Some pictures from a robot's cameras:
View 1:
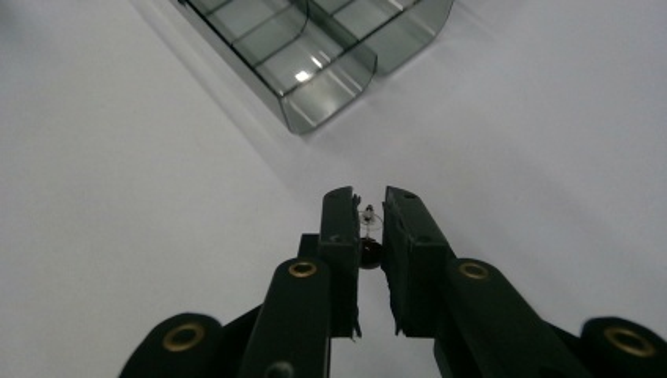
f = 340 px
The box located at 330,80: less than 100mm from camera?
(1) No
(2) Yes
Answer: 1
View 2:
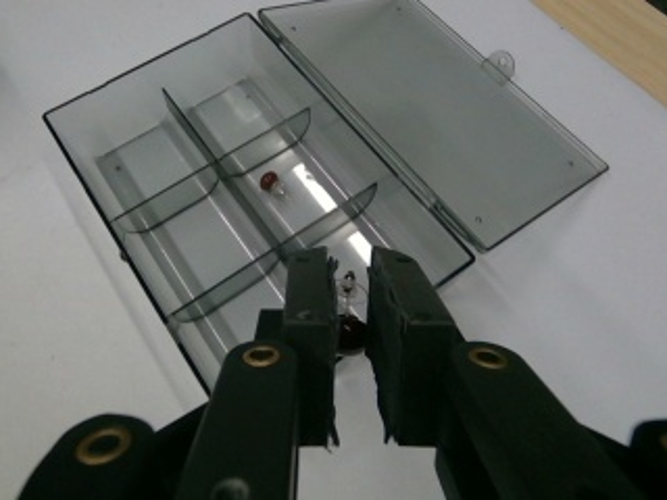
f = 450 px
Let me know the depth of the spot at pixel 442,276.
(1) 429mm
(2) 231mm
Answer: 2
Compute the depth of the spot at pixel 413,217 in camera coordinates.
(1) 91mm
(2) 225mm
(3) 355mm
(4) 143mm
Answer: 2
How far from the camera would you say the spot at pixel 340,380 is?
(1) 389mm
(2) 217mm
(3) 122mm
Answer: 2
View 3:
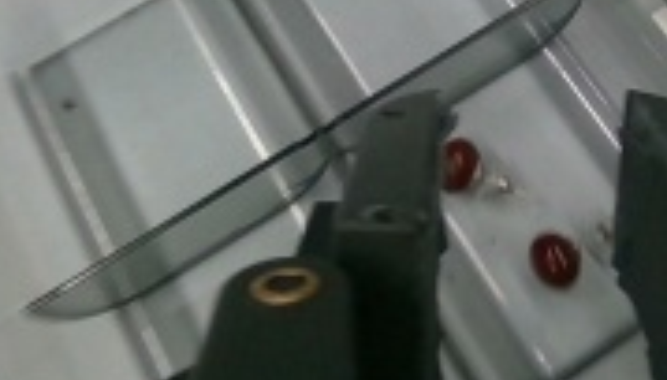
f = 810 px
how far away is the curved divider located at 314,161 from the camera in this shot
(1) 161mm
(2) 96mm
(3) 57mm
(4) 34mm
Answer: 1
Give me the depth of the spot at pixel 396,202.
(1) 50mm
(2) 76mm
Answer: 2
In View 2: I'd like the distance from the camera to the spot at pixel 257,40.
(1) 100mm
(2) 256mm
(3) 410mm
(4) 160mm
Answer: 2
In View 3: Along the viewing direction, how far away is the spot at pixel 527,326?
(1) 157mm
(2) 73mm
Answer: 1
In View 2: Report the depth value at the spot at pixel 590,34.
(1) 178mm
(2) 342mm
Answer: 2
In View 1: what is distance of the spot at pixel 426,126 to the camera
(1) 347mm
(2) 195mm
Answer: 2
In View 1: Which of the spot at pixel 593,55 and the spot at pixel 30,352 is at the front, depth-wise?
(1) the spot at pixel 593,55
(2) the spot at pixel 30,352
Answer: 2
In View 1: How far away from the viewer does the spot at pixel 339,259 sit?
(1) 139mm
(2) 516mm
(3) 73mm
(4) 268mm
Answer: 3
